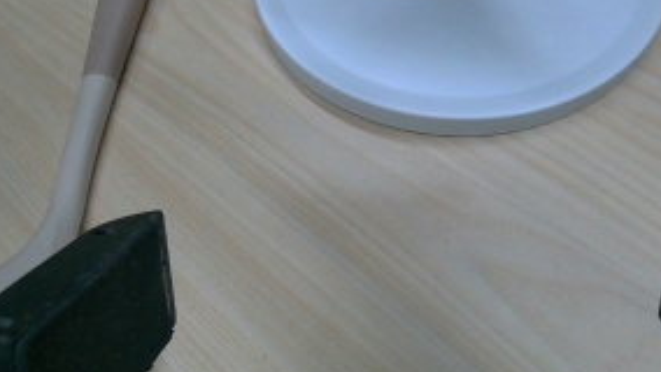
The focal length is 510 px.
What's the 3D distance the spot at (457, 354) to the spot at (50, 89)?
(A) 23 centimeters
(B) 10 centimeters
(A)
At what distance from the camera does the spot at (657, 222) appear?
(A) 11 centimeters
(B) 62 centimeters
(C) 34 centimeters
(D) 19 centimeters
(D)
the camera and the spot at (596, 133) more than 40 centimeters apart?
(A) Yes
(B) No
(B)
